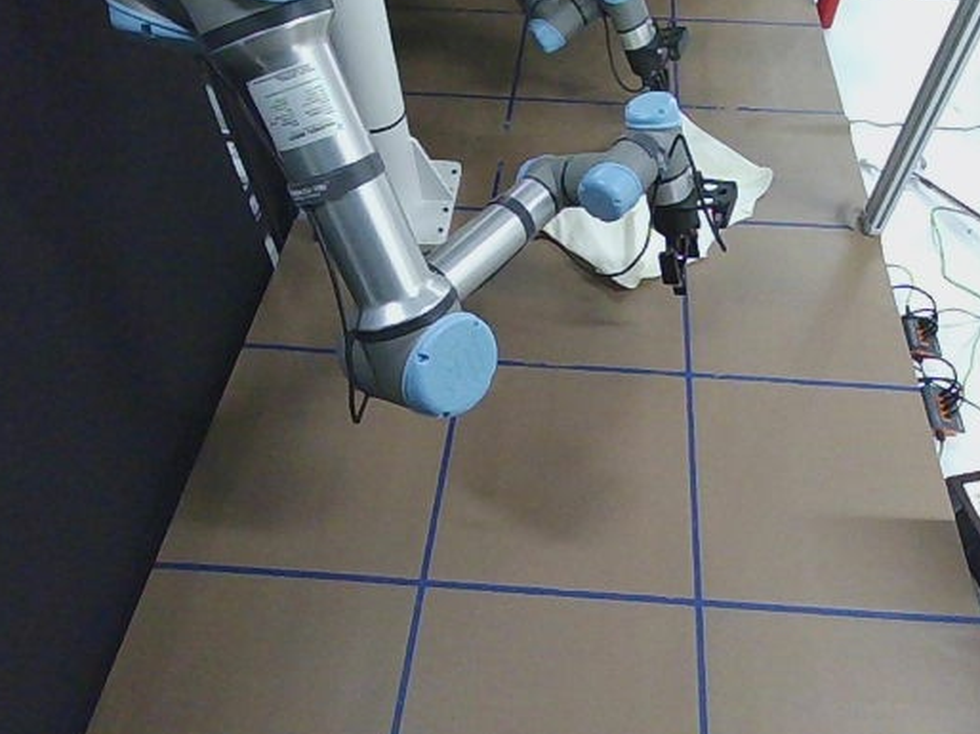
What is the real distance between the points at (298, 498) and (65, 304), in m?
0.412
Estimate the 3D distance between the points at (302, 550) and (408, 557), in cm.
16.1
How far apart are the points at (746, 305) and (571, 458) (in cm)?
46.9
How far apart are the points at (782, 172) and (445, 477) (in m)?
1.010
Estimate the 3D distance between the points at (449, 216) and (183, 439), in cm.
65.4
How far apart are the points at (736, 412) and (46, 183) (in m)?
1.012
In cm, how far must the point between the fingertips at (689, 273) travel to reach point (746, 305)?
18.3
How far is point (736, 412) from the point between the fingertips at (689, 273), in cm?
25.1
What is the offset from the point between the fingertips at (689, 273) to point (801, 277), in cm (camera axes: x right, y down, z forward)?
24.9, -1.8, 16.2
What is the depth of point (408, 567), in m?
1.034
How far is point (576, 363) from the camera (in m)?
1.252
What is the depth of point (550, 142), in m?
1.620
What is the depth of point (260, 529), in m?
1.067
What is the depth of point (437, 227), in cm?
141.8
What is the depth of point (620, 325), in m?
1.304
